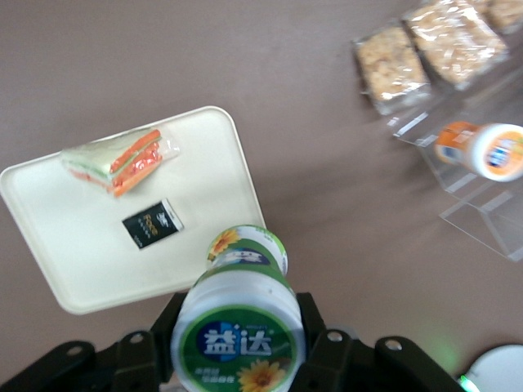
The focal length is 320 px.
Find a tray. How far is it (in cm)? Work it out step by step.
Pixel: (93, 265)
Edges: (30, 248), (251, 180)
Size in pixels = √((251 - 30)² + (248 - 180)²) = 231 px
True size ≈ 39.1 cm
Depth = focal length · true size / size in pixels = 320 · 39.1 / 231 = 54.2 cm
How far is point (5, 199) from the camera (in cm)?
49.7
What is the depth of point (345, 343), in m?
0.101
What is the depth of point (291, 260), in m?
0.526
